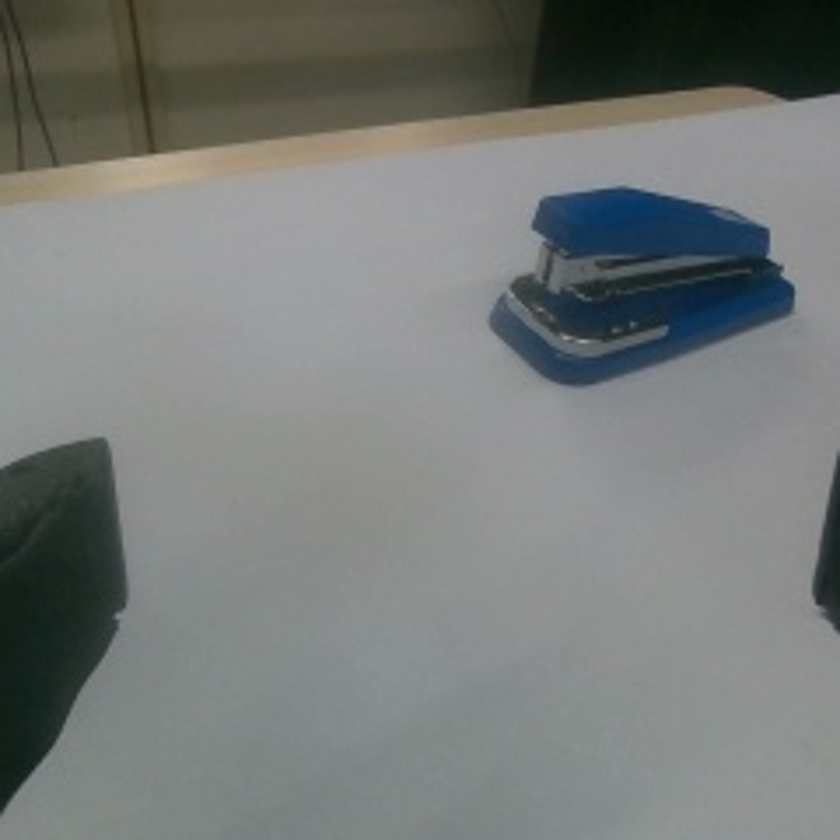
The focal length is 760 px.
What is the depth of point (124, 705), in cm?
17.4
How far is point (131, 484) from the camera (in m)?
0.229
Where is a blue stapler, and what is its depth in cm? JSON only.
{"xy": [656, 278], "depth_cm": 29.4}
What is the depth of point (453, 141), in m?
0.527
